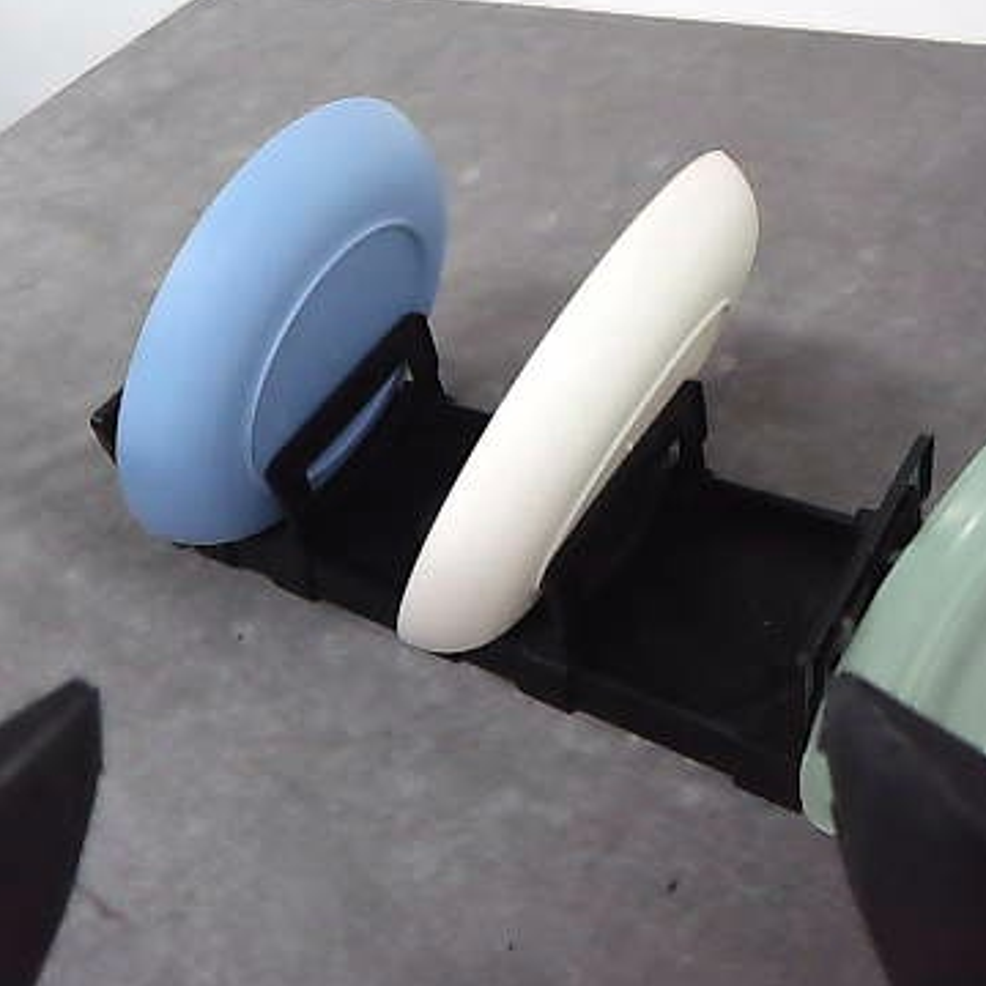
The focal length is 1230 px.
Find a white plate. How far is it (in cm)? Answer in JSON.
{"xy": [634, 335], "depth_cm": 32.7}
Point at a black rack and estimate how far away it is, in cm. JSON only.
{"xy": [699, 603], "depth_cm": 47.2}
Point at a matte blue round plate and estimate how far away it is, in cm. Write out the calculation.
Location: (316, 247)
Edges: (135, 513), (412, 128)
Span in the image = sqrt((412 - 135)**2 + (513 - 128)**2) = 474 px
Actual span ~ 18.2 cm
Distance = focal length * actual span / span in the image = 1230 * 18.2 / 474 = 47.2 cm
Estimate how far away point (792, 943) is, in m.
0.382
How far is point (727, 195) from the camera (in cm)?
35.6
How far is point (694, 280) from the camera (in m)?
0.339
